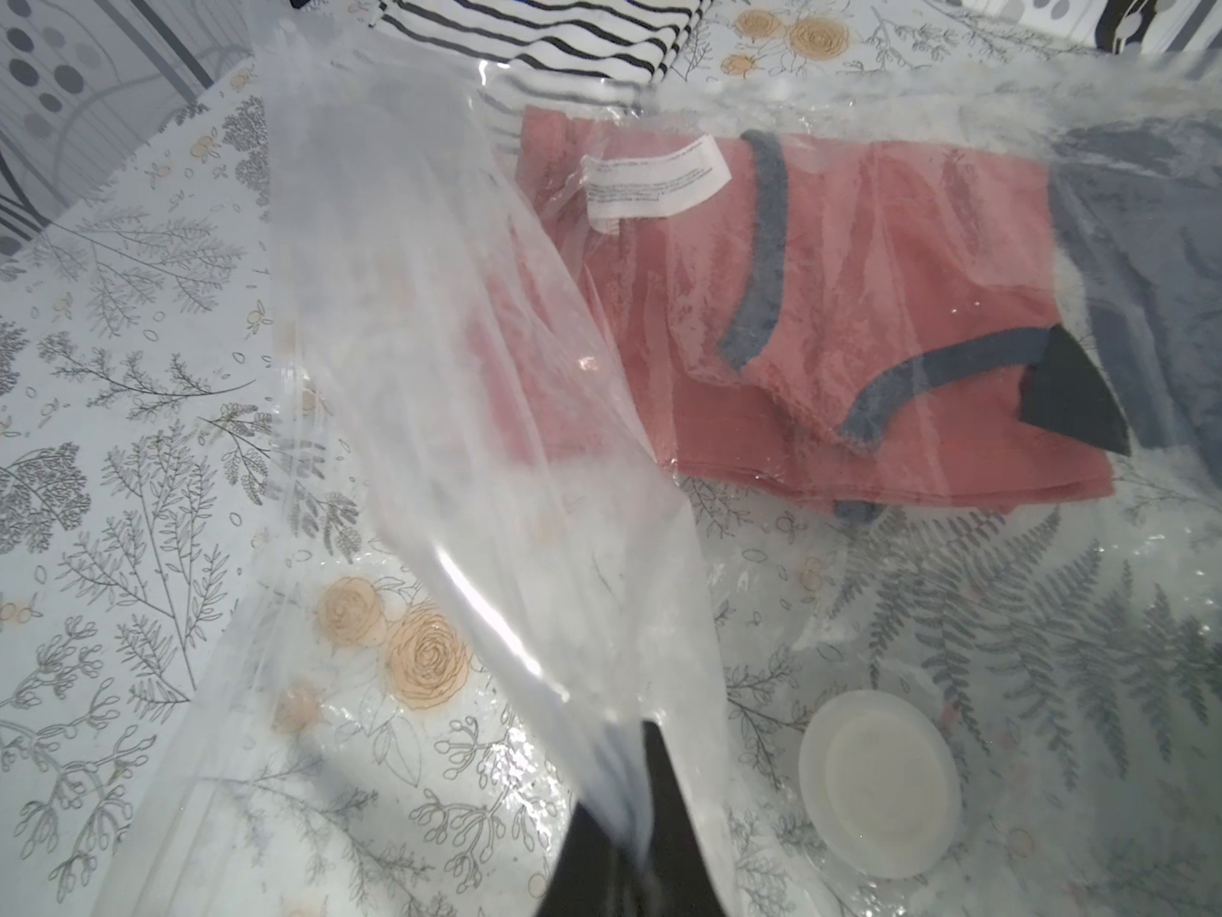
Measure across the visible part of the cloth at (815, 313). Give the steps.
Real size ≈ 17.8 cm
Opposite edges: (799, 502), (831, 142)
Size in the image = sqrt((831 - 799)^2 + (502 - 142)^2) = 361 px
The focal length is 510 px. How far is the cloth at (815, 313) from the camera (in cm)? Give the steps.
Depth = focal length * real size / size in the image = 510 * 17.8 / 361 = 25.1 cm
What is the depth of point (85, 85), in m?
0.338
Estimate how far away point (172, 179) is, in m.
0.313
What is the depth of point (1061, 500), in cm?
21.9
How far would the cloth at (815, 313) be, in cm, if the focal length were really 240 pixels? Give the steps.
Depth = focal length * real size / size in the image = 240 * 17.8 / 361 = 11.8 cm
